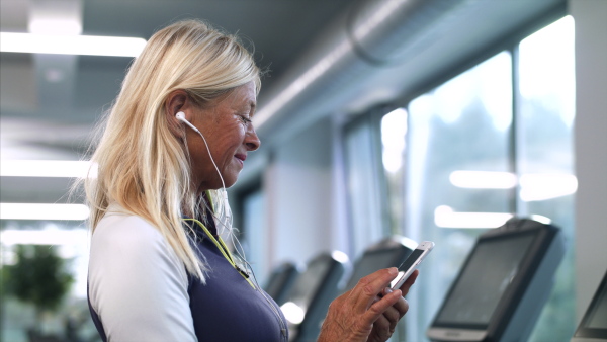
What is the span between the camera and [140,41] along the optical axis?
16.8 feet

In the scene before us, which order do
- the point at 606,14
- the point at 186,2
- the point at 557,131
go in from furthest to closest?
the point at 186,2, the point at 557,131, the point at 606,14

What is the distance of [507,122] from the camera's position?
16.7 ft

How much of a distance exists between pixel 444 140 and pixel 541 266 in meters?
3.41

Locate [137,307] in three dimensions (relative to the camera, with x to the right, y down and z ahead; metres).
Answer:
(-0.27, 0.22, 1.16)

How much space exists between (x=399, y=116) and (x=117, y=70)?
2.82 metres

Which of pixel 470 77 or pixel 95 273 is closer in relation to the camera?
pixel 95 273

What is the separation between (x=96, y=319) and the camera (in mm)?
1312

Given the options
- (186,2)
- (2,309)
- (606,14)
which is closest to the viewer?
(606,14)

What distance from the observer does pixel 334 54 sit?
4.79 m

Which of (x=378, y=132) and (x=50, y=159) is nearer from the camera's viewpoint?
(x=378, y=132)

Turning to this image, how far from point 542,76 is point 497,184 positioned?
0.90m

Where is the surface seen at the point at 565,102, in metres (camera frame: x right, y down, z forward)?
(1.63, -0.43, 4.43)

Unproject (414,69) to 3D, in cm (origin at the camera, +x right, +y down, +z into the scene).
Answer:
(96, -88, 614)

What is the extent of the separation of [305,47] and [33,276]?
8.10 metres

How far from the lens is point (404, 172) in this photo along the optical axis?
6754mm

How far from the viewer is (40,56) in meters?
5.52

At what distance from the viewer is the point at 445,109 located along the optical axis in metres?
6.11

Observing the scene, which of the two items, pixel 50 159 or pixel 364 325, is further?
pixel 50 159

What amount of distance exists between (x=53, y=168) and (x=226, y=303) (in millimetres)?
9175

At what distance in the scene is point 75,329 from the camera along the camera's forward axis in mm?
10805

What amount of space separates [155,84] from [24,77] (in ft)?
20.0

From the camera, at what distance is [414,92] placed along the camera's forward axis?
676cm
